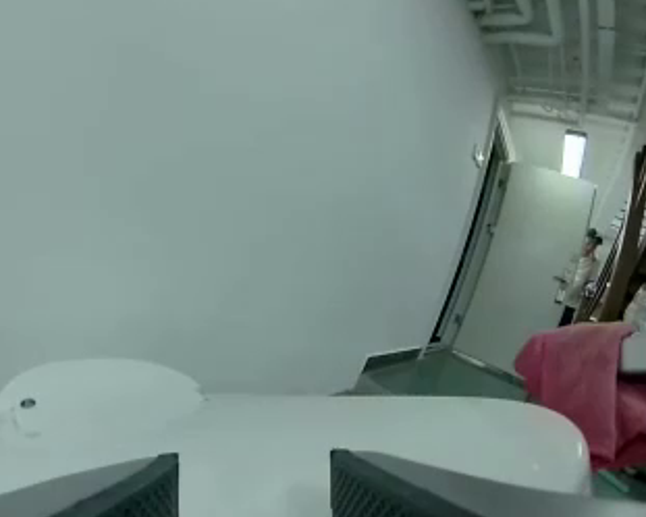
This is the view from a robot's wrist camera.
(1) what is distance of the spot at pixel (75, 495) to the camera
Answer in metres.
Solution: 0.043 m.
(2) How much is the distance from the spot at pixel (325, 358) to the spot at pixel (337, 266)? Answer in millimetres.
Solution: 381 mm.
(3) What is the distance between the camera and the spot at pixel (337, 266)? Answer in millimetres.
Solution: 1132 mm.
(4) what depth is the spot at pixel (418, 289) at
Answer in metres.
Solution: 1.823 m.
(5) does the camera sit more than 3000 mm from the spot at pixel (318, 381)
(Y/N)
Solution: N.
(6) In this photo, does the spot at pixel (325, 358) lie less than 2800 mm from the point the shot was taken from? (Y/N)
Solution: Y.
